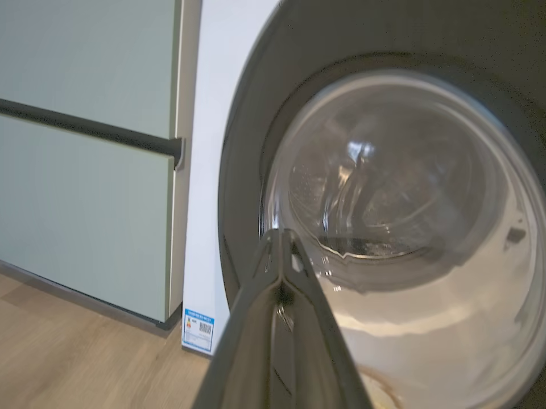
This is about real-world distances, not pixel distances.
| distance between the spot at (369, 138) and the spot at (361, 129) | 1.8 centimetres |
| d(the spot at (11, 304), the spot at (179, 174)) | 64.3 centimetres |
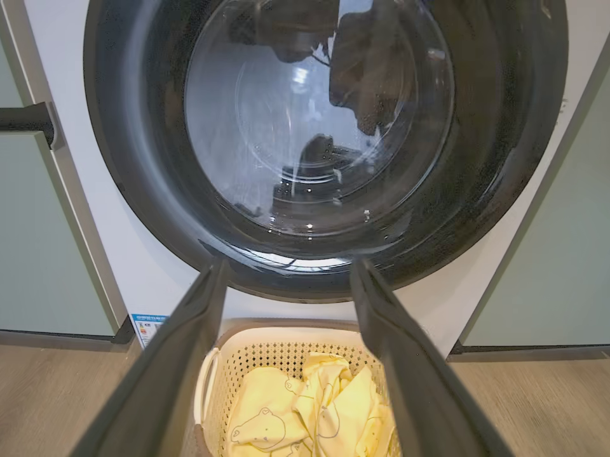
| distance between the spot at (406, 172) and the spot at (284, 119) | 15.9 centimetres |
| d(the spot at (575, 198), the spot at (535, 267)) | 12.0 centimetres |
